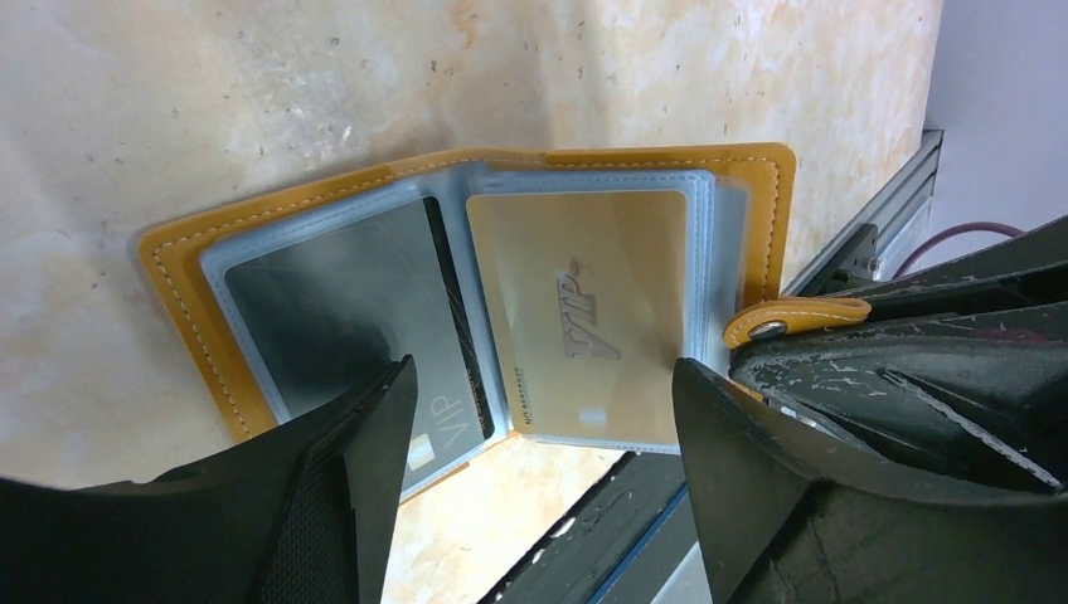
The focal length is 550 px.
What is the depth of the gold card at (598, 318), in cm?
15.4
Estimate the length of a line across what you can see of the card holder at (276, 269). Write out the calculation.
True size ≈ 9.2 cm
Opposite edges: (457, 151), (506, 435)
Apparent size = √((506 - 457)² + (435 - 151)²) = 288 px
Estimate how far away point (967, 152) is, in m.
0.57
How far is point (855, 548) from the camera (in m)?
0.06
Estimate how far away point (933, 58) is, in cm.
54.6
